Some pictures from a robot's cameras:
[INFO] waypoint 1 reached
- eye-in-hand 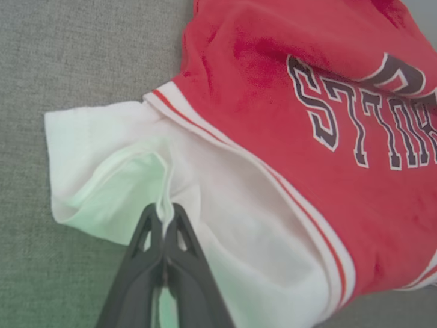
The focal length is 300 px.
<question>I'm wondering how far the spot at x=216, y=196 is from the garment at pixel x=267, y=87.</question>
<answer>8.3 centimeters</answer>
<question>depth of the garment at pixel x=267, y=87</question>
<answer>17.6 centimeters</answer>
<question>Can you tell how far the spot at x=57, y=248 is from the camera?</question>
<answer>11.0 centimeters</answer>
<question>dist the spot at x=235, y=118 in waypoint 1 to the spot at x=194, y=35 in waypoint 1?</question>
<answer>5.2 centimeters</answer>
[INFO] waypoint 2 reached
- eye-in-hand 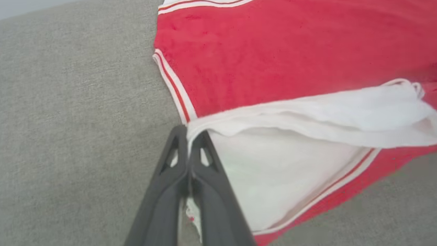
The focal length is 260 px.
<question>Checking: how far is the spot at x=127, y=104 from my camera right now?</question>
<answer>25.0 centimeters</answer>
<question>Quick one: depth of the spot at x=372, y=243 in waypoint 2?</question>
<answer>22.2 centimeters</answer>
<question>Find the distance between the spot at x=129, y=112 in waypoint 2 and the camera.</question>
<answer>24.6 centimeters</answer>
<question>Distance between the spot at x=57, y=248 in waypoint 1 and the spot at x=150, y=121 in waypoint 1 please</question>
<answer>6.7 centimeters</answer>
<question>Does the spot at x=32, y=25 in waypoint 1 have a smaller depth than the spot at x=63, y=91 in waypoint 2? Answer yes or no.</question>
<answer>yes</answer>
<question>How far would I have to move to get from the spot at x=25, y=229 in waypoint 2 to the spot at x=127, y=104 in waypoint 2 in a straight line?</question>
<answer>13.5 centimeters</answer>
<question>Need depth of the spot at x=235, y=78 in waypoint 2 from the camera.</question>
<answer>26.0 centimeters</answer>
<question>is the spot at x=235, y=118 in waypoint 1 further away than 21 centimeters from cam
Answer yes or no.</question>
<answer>no</answer>
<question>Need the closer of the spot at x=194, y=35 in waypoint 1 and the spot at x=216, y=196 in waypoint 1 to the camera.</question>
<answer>the spot at x=216, y=196 in waypoint 1</answer>
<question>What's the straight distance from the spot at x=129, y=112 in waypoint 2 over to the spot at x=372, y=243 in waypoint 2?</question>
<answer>23.3 centimeters</answer>
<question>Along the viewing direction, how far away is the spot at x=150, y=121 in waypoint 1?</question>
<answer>13.2 centimeters</answer>
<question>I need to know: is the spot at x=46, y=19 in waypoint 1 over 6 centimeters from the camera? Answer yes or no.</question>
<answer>yes</answer>
